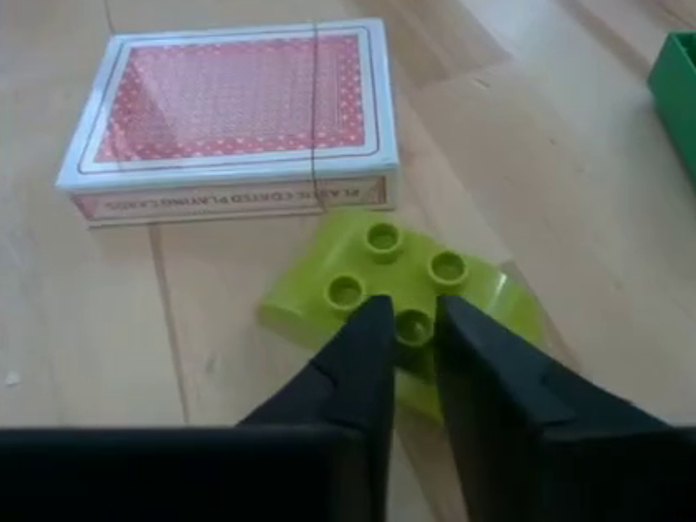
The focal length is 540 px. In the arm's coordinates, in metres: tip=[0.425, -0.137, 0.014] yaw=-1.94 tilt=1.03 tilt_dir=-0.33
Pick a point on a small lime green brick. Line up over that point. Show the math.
Small lime green brick: pixel (369, 258)
Going straight down, the gripper lands at: (420, 369)
Offset right in the picture ≈ -0.010 m
Offset up in the picture ≈ 0.018 m
Picture right, in the arm's axes = (cos(yaw), sin(yaw)) = (cos(-1.94), sin(-1.94)) = (-0.361, -0.933)
Picture up, in the arm's axes = (-sin(yaw), cos(yaw)) = (0.933, -0.361)
Move = offset right × picture right + offset up × picture up = -0.010 × (-0.361, -0.933) + 0.018 × (0.933, -0.361) = (0.020, 0.003) m
New position = tip + move = (0.425, -0.137) + (0.020, 0.003) = (0.445, -0.134) m
Distance to move = √(0.020² + 0.003²) = 0.02022 m
Lined up already (within 0.02 m)? 0.02022 ≥ 0.02, so no
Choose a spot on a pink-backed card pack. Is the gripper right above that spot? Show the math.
Pink-backed card pack: pixel (236, 128)
Going straight down, the gripper lands at: (420, 369)
Offset right in the picture ≈ -0.049 m
Offset up in the picture ≈ 0.065 m
Picture right, in the arm's axes = (cos(yaw), sin(yaw)) = (cos(-1.94), sin(-1.94)) = (-0.361, -0.933)
Picture up, in the arm's axes = (-sin(yaw), cos(yaw)) = (0.933, -0.361)
Move = offset right × picture right + offset up × picture up = -0.049 × (-0.361, -0.933) + 0.065 × (0.933, -0.361) = (0.078, 0.022) m
New position = tip + move = (0.425, -0.137) + (0.078, 0.022) = (0.503, -0.115) m
Distance to move = √(0.078² + 0.022²) = 0.081 m
Lined up (within 0.02 m)? 0.081 ≥ 0.02, so no
